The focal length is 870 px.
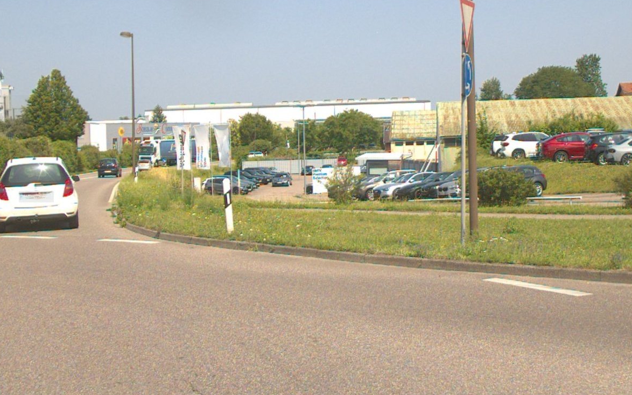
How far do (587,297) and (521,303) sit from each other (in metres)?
0.80

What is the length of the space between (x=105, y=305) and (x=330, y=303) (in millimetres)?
2450

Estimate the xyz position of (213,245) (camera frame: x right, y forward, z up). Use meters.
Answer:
(-1.79, 15.37, -0.80)

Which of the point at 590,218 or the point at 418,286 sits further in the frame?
the point at 590,218

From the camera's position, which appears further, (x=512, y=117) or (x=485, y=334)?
(x=512, y=117)

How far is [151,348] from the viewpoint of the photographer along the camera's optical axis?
722cm

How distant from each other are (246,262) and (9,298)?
11.9ft

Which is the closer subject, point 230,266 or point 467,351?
point 467,351

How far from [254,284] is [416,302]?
91.1 inches

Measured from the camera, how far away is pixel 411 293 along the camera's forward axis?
9586 millimetres

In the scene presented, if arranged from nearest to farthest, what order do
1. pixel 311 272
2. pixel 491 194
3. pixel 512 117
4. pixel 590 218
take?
pixel 311 272, pixel 590 218, pixel 491 194, pixel 512 117

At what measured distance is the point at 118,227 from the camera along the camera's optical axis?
2015cm

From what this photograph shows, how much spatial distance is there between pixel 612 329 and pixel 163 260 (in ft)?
25.1

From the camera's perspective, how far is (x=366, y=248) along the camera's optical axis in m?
12.9

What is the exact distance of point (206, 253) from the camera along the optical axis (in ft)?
45.9

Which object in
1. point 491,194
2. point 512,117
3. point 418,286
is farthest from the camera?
point 512,117

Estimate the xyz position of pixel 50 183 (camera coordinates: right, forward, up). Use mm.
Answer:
(-5649, 18794, 283)

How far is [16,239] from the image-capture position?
1806 cm

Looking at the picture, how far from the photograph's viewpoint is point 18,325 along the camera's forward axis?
8377 mm

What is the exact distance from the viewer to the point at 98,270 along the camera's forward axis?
1235 cm

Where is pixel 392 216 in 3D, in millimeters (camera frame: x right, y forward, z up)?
(2138, 24098, -489)

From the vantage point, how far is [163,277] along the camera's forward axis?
11.5m

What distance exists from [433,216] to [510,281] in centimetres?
1319
